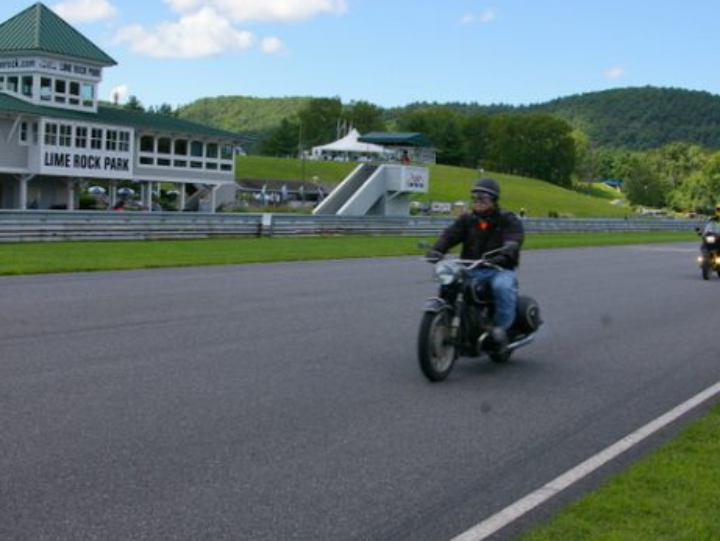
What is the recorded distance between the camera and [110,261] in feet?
67.4

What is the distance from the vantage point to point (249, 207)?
6317 centimetres

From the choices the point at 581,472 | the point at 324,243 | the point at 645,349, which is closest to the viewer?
the point at 581,472

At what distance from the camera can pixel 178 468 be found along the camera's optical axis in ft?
17.9

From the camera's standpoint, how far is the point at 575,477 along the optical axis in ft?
18.9

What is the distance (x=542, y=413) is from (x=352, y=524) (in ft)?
10.5

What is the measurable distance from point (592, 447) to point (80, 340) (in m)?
5.57

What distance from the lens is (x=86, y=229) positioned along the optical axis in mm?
26883

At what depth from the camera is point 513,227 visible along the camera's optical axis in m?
9.24

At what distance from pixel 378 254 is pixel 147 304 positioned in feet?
50.0

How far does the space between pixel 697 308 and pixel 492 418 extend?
957 cm

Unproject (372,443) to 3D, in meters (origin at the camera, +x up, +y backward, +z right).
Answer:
(-1.16, -6.31, 0.08)

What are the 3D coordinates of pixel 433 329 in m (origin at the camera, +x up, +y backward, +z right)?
(-0.53, -8.50, 0.66)

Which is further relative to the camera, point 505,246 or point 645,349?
point 645,349

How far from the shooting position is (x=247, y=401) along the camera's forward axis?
24.0ft

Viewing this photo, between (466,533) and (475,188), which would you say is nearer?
(466,533)

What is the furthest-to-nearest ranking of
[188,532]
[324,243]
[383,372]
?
[324,243] → [383,372] → [188,532]

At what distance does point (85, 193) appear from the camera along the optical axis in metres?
64.6

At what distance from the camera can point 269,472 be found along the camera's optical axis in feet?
18.0

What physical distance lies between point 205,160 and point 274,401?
4505 cm

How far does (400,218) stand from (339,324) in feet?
95.4

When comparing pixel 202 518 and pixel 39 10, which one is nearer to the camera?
pixel 202 518

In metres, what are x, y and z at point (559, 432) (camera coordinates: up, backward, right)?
(-1.20, -6.95, 1.48)
